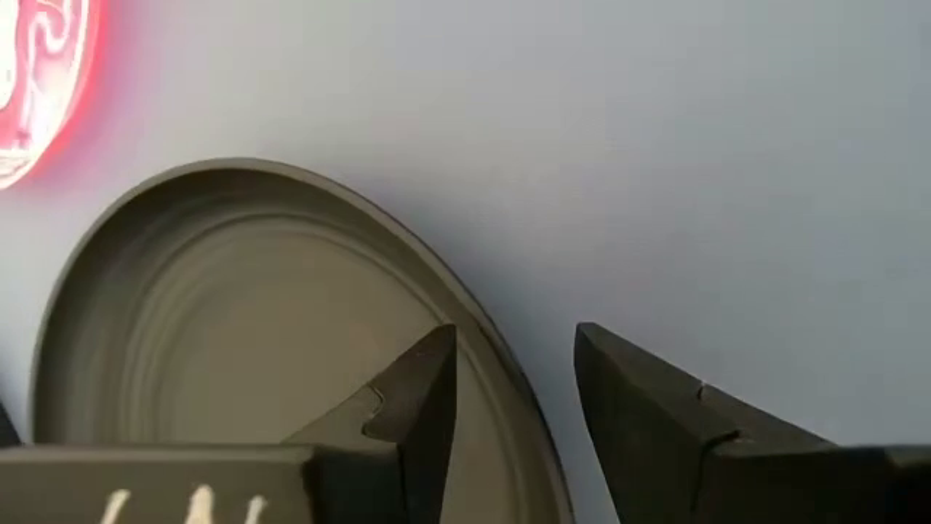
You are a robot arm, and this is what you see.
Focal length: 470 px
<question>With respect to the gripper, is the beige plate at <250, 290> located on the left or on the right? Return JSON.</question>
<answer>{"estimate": "left"}</answer>
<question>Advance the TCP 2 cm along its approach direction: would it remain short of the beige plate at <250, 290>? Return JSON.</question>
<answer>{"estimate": true}</answer>
